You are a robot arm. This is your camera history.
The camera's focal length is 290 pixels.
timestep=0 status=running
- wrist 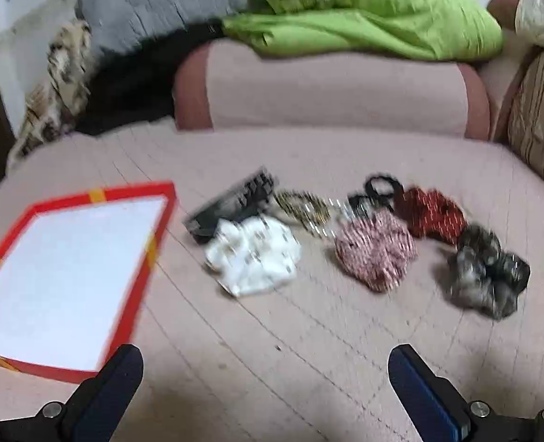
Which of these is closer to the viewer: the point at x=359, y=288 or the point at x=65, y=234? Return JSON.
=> {"estimate": "point at x=359, y=288"}
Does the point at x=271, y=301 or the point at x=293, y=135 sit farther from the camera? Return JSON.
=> {"estimate": "point at x=293, y=135"}
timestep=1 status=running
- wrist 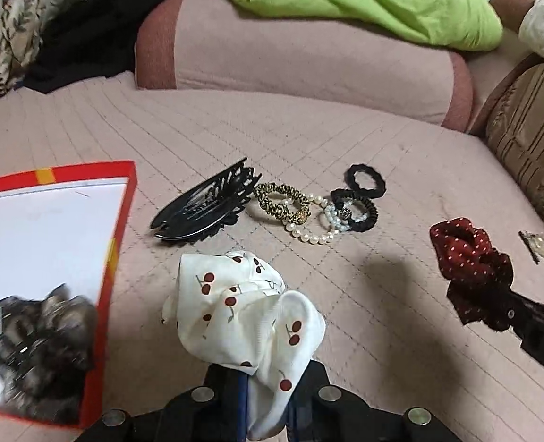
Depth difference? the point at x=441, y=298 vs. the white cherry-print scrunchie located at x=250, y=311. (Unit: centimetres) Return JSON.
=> {"estimate_cm": 16.8}
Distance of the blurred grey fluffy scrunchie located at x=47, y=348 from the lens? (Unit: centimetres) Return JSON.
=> {"estimate_cm": 11.9}
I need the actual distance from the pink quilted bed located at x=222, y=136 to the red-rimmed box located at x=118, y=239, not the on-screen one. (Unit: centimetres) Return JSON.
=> {"estimate_cm": 21.8}
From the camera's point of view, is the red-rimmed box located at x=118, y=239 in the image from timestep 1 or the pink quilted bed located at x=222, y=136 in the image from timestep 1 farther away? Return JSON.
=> {"estimate": "pink quilted bed"}
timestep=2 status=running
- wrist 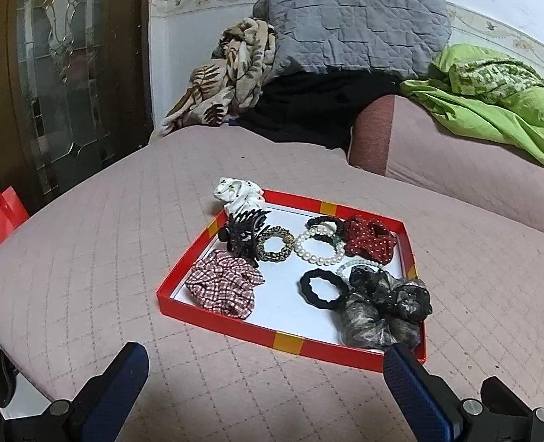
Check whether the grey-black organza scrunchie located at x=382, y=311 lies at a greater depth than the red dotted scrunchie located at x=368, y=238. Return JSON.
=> {"estimate": false}
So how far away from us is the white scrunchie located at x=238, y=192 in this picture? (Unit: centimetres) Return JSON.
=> {"estimate_cm": 39.9}
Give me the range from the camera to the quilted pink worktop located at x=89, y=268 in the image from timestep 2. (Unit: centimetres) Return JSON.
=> {"estimate_cm": 32.7}
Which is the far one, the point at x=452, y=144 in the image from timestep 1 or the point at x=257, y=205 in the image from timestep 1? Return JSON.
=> {"estimate": "point at x=452, y=144 in the image from timestep 1"}
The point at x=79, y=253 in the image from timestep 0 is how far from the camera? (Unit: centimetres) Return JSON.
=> {"estimate_cm": 28.5}
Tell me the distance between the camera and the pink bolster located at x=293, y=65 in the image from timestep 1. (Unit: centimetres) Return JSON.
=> {"estimate_cm": 52.3}
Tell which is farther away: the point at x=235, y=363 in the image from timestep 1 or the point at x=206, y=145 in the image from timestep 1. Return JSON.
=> {"estimate": "point at x=206, y=145 in the image from timestep 1"}
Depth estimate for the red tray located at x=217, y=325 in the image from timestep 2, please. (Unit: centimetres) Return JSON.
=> {"estimate_cm": 25.4}
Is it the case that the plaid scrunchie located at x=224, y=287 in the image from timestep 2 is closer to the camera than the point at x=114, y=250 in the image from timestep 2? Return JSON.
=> {"estimate": true}
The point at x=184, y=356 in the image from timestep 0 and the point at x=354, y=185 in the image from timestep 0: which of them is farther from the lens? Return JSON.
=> {"estimate": "point at x=354, y=185 in the image from timestep 0"}
